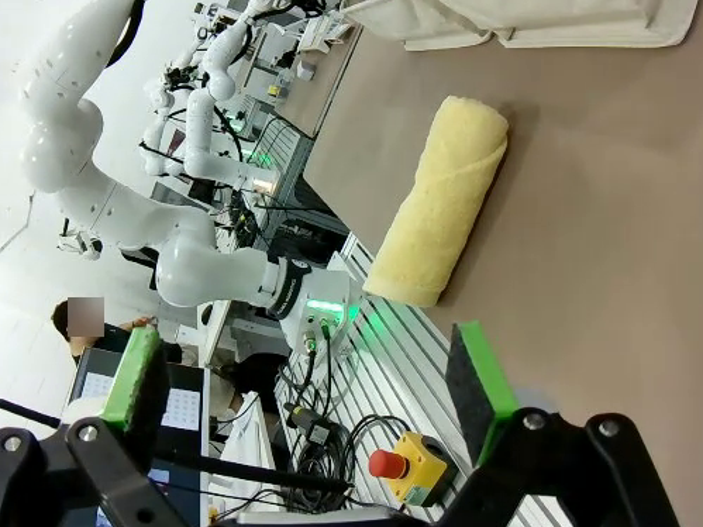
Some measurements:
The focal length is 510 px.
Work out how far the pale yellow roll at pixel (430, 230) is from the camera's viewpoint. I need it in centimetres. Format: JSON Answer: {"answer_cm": 48.9}
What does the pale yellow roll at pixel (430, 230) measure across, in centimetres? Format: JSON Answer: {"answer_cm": 6.7}
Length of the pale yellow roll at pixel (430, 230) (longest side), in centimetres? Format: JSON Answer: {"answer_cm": 21.1}
